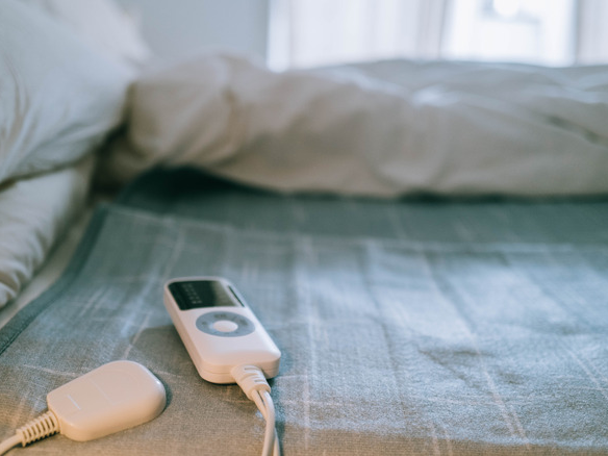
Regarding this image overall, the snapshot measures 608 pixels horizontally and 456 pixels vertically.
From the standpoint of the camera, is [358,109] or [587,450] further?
[358,109]

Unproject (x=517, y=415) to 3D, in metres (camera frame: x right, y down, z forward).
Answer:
(0.14, 0.12, 0.35)

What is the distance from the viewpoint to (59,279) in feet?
1.67

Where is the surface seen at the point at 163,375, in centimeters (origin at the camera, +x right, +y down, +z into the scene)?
(-10, 10, 38)

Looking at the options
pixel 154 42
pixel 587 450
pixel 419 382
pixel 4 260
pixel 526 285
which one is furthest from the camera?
pixel 154 42

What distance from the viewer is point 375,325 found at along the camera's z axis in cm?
47

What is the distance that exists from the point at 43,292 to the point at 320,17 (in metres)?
2.40

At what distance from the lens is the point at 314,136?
823mm

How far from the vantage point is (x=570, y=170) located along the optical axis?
2.64 ft

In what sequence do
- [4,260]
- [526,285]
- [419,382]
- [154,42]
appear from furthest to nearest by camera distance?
[154,42] > [526,285] > [4,260] > [419,382]

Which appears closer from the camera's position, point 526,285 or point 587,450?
point 587,450

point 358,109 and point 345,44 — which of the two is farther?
point 345,44

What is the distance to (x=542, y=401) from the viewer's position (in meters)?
0.37

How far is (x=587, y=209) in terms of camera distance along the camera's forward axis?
0.79m

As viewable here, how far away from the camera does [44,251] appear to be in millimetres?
544

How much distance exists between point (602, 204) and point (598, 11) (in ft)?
7.73

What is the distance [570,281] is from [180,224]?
449mm

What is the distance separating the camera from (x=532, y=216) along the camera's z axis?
0.78 meters

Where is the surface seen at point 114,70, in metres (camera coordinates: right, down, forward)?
(-0.26, -0.21, 0.73)

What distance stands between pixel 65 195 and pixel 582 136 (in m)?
0.73

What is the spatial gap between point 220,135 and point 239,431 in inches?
21.4

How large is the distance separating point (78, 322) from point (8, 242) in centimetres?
11

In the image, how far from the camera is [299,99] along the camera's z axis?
2.64 ft
